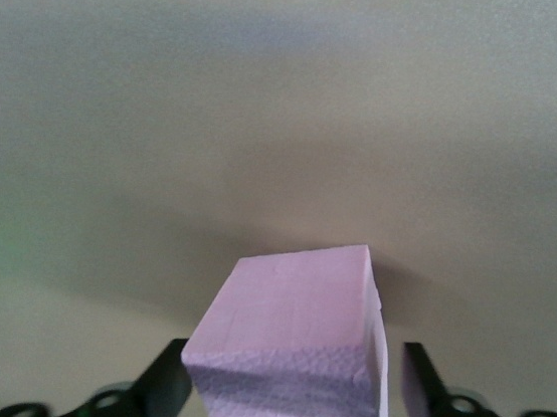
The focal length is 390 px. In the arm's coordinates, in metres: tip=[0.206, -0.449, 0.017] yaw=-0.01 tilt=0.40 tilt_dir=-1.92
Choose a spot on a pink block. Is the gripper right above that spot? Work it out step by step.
Pink block: pixel (286, 354)
Going straight down, the gripper lands at: (297, 364)
Offset right in the picture ≈ 0.005 m, ignoring height (the point only appears left of the landing spot because of the viewpoint)
Offset up in the picture ≈ 0.042 m
Picture right, in the arm's axes = (cos(yaw), sin(yaw)) = (cos(-0.01), sin(-0.01)) = (1.000, -0.010)
Picture up, in the arm's axes = (-sin(yaw), cos(yaw)) = (0.010, 1.000)
Move = offset right × picture right + offset up × picture up = 0.005 × (1.000, -0.010) + 0.042 × (0.010, 1.000) = (0.005, 0.042) m
Goal = tip + move = (0.206, -0.449) + (0.005, 0.042) = (0.211, -0.407) m
Length of the move = √(0.005² + 0.042²) = 0.042 m
Lined up (within 0.02 m)? 0.042 ≥ 0.02, so no
